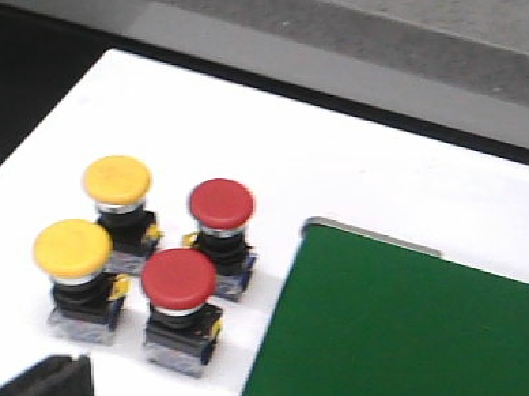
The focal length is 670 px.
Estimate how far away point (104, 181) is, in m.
0.37
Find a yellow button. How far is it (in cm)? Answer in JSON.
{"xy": [70, 249], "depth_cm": 34.1}
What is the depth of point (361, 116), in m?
0.56
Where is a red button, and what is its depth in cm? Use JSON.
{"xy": [220, 203], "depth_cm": 37.3}
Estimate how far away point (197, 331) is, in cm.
36.0
